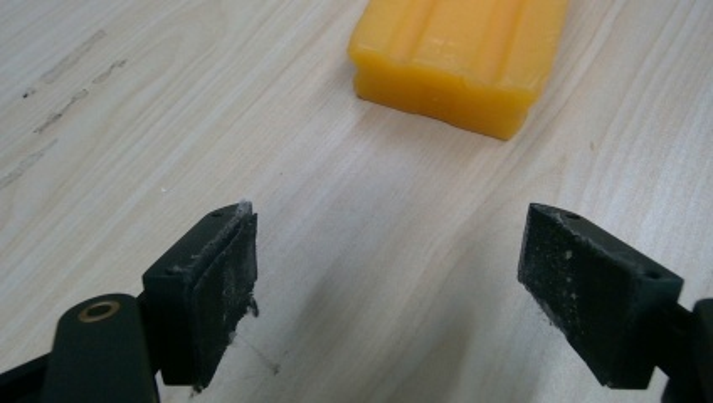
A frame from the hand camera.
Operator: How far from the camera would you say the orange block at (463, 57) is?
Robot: The depth of the orange block at (463, 57) is 5 in.
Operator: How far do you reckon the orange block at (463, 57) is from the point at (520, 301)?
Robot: The vector from the orange block at (463, 57) to the point at (520, 301) has a length of 3 in.
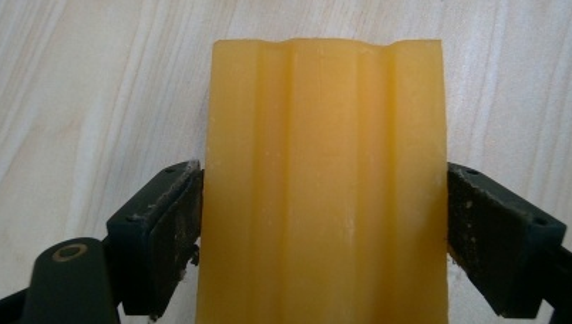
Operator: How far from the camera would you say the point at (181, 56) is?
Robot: The depth of the point at (181, 56) is 5 in.
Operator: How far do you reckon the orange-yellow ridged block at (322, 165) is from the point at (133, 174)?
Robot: The vector from the orange-yellow ridged block at (322, 165) to the point at (133, 174) has a length of 3 in.
